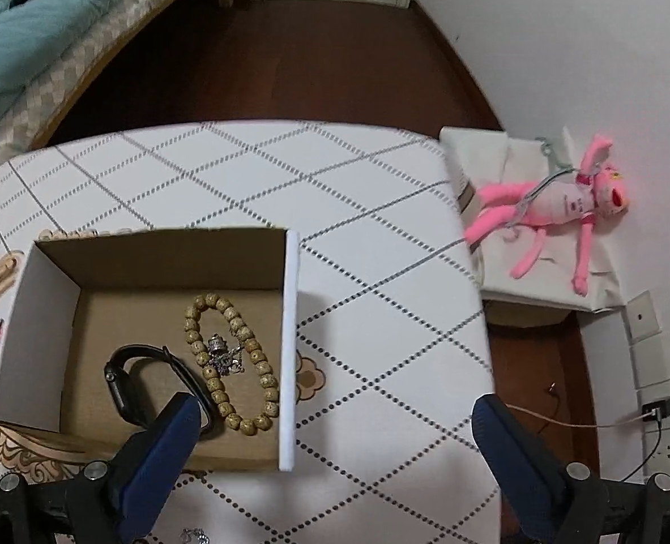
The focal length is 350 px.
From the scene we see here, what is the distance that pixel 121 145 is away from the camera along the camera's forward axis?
29.6cm

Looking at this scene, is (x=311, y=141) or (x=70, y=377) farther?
(x=311, y=141)

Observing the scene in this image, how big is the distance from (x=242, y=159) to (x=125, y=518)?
0.289 metres

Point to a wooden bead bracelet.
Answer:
[237, 362]

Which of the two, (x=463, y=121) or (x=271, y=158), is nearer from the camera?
(x=271, y=158)

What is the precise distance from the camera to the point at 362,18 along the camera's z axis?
146.7 centimetres

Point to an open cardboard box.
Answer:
(30,334)

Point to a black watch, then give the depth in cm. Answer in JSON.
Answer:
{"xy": [140, 385], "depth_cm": 19.3}

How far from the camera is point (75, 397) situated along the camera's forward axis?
18.2 cm

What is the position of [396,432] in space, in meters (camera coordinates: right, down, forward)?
(0.039, 0.099, 0.198)

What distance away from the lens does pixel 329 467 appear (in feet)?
0.607

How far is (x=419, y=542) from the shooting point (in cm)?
16.4

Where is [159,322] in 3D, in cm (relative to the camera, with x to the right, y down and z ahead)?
(-12.0, 3.3, 21.5)

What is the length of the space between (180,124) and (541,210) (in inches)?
39.78

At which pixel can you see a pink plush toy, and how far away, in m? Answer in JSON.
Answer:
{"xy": [559, 209], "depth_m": 0.568}

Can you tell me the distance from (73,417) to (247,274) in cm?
16.4

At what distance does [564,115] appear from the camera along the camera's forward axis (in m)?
0.652

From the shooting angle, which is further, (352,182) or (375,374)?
(352,182)

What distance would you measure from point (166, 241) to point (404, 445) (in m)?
0.186

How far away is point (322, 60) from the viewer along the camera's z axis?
118.5cm

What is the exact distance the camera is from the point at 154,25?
1.342 m
